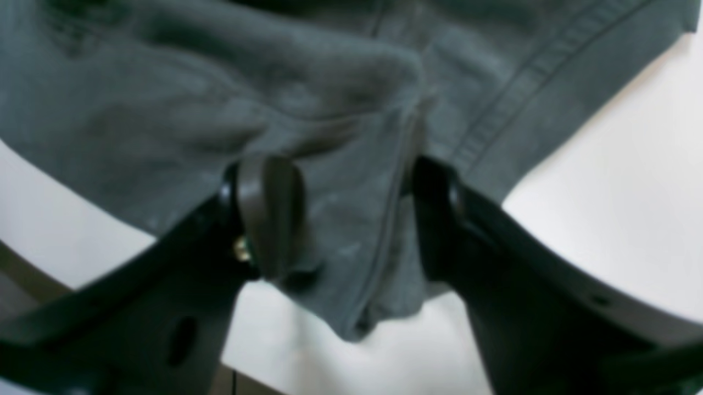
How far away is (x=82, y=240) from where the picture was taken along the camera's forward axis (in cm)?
14.7

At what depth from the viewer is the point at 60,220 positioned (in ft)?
0.477

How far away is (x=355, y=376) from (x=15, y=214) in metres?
0.190

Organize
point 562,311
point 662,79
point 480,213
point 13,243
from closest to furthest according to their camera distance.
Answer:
1. point 562,311
2. point 480,213
3. point 662,79
4. point 13,243

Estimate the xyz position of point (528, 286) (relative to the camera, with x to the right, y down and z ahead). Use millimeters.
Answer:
(37, 18, 62)

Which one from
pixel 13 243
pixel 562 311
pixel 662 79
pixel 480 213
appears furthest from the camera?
pixel 13 243

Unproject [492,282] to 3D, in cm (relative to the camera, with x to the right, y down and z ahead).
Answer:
(3.4, 2.0, 7.2)

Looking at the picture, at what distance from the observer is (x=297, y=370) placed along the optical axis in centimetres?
16.0

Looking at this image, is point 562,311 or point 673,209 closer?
point 562,311

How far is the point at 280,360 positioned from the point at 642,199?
0.181m

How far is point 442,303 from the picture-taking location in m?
0.142

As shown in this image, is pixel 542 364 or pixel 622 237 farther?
pixel 622 237

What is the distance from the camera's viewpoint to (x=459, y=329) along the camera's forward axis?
145 millimetres

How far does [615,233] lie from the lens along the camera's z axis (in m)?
0.123

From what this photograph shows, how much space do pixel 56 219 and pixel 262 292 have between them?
0.351ft

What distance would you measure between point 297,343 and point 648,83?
7.28 inches

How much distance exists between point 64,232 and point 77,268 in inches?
0.78

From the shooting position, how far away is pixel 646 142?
112 mm

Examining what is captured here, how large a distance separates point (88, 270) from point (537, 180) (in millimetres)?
216

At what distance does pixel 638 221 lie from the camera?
0.121 m

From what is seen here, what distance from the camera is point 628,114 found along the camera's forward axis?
110 mm

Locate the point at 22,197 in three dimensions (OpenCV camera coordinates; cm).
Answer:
(-16.2, 0.0, 14.4)

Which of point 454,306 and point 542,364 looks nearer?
point 542,364
